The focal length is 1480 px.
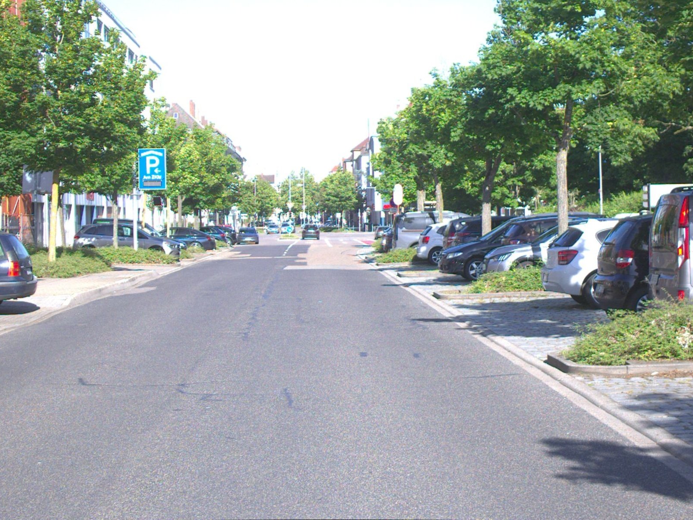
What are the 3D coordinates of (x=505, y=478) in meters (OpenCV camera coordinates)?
(0.92, 1.25, 8.59)

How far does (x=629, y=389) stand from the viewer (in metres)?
12.8

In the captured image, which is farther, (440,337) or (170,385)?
(440,337)

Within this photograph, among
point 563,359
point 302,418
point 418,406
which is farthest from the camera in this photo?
point 563,359

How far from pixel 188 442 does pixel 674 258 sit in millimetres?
8973

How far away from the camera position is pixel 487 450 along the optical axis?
966 cm

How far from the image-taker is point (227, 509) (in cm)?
771

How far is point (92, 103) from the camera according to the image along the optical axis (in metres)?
39.8

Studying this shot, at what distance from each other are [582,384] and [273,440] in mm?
4425

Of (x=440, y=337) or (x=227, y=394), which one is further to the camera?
(x=440, y=337)

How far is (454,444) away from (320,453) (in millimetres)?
953

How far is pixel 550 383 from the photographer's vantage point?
45.0ft

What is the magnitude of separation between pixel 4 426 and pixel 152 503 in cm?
349

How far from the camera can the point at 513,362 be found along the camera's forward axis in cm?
1564

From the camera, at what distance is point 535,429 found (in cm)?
1065

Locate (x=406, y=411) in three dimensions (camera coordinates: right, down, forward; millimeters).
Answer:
(474, 1183, 11644)

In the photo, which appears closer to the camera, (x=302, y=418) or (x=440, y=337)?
(x=302, y=418)

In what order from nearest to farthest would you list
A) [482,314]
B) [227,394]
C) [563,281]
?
[227,394] < [482,314] < [563,281]

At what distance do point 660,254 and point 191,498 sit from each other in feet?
36.9

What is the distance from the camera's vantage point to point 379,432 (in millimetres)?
10422

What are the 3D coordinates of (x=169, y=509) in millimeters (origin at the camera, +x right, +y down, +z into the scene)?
(-927, 1299, 7773)

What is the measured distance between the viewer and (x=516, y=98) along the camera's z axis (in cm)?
2920

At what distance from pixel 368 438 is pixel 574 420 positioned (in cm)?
189
